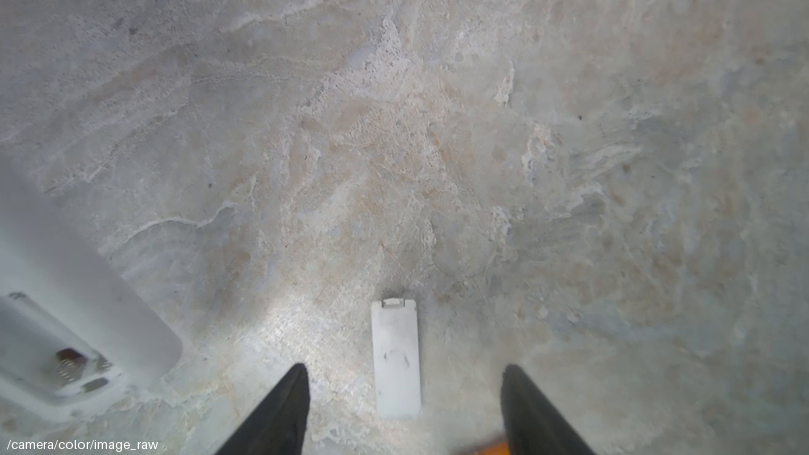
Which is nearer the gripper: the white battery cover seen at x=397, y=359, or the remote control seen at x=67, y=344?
white battery cover
